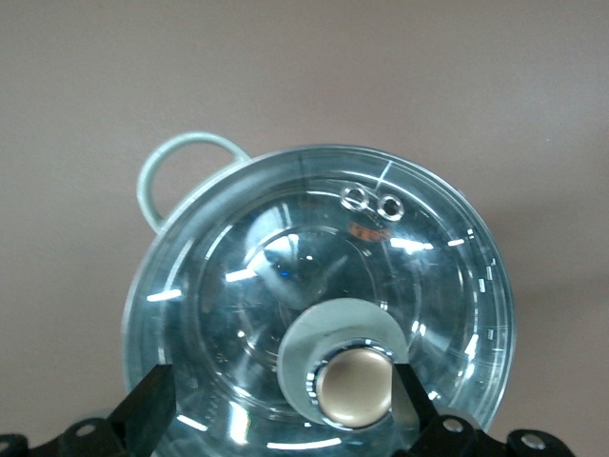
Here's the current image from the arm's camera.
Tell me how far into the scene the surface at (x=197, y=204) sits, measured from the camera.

About 19.8 centimetres.

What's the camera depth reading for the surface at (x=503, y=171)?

About 37.4 centimetres.

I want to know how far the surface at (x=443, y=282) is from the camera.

About 22.6 centimetres.

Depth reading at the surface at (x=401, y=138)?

About 35.7 centimetres.

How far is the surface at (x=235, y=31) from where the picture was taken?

About 32.9 centimetres.

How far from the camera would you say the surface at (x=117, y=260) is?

About 33.2 centimetres.

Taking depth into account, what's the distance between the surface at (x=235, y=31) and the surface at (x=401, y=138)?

About 18.1 centimetres.

